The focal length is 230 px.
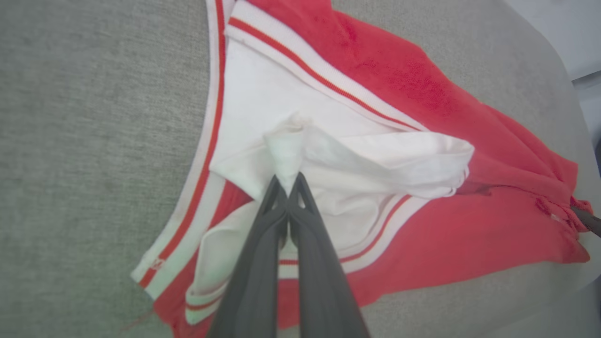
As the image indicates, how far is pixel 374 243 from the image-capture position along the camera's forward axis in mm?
143

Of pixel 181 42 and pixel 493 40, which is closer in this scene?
pixel 181 42

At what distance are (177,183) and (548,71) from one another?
18.97 inches

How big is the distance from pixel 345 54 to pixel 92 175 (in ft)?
0.493

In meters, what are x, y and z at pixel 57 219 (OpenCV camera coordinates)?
(-0.096, 0.024, 0.086)

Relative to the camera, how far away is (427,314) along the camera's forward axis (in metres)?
0.162

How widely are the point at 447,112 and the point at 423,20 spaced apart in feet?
0.294

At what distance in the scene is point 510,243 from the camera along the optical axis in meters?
0.197

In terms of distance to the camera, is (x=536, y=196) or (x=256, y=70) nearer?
(x=256, y=70)

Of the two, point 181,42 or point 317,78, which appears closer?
point 181,42

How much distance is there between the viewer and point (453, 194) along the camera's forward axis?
0.179m

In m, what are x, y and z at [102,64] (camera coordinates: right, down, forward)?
(-0.089, -0.043, 0.100)

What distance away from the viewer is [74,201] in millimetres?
89

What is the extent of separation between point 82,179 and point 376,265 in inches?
6.22

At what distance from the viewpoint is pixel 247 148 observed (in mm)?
119

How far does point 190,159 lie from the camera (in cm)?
10.9

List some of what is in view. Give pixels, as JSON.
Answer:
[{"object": "white sleeve fabric", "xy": [286, 155]}]

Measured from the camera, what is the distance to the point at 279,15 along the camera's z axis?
0.128m
